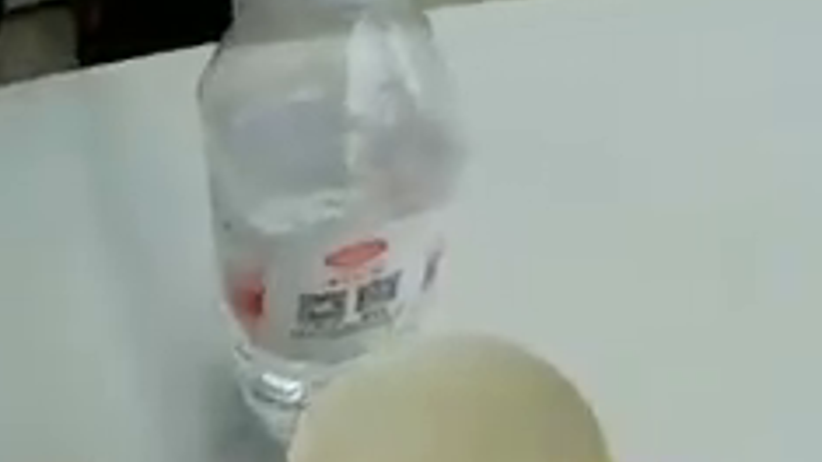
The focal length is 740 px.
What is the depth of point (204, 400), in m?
0.240
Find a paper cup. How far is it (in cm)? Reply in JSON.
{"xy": [477, 446], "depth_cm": 16.2}
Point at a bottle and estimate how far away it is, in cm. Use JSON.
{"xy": [330, 110], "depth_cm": 14.0}
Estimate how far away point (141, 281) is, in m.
0.274
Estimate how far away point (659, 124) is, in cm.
35.4
